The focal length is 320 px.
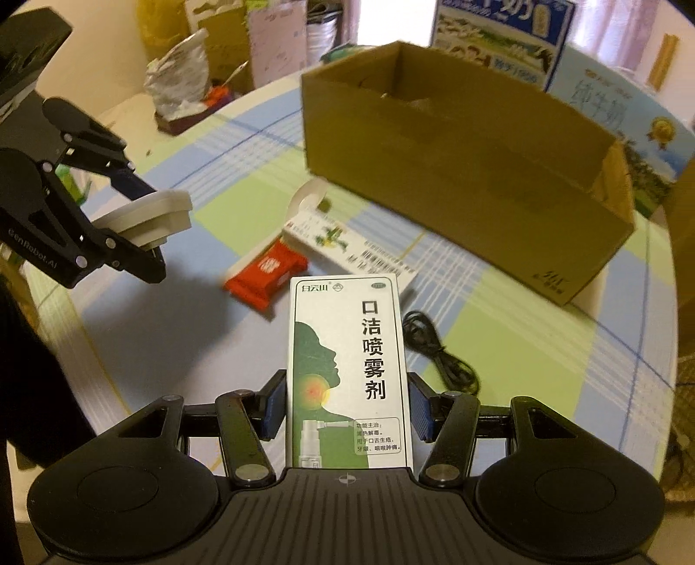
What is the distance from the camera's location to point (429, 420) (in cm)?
9.8

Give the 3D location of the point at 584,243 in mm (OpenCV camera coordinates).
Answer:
(202, -49, 219)

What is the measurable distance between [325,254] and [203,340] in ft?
0.42

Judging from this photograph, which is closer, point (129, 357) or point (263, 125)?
point (129, 357)

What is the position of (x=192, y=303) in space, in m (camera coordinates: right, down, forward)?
(-0.141, 0.003, 0.273)

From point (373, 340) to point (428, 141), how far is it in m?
0.20

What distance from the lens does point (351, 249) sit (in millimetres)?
280

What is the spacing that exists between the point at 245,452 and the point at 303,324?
0.266 feet

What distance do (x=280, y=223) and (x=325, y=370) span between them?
9.18 inches

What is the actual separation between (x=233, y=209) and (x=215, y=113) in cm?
26.8

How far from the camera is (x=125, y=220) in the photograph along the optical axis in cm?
15.5

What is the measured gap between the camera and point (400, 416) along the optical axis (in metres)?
0.12

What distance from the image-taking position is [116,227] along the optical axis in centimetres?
15.4

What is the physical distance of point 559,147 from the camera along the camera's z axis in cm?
33.3

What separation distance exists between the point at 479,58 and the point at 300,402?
1.926ft

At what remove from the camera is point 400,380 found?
0.13 metres

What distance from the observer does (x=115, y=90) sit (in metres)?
1.04

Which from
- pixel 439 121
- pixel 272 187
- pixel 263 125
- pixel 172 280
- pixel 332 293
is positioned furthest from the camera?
pixel 263 125

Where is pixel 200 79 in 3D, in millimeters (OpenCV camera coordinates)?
(-538, -814, 903)

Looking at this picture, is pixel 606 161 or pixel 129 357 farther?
pixel 606 161

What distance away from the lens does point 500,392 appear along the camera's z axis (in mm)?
244

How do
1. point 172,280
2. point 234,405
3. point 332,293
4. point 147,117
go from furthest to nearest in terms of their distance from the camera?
1. point 147,117
2. point 172,280
3. point 332,293
4. point 234,405
